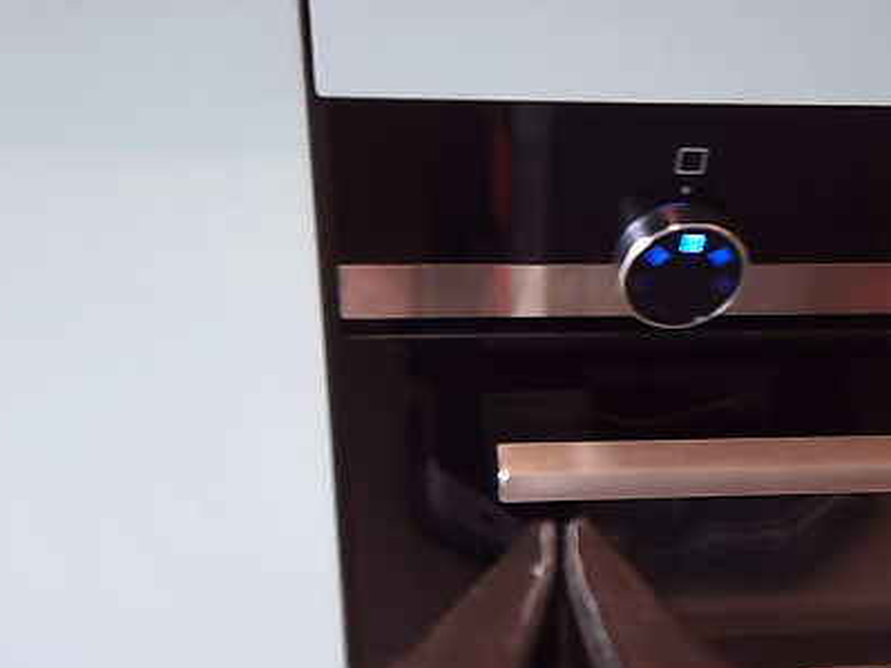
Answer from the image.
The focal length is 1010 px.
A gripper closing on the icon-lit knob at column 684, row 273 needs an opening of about 4.4cm.
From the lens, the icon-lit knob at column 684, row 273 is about 35.5cm away.
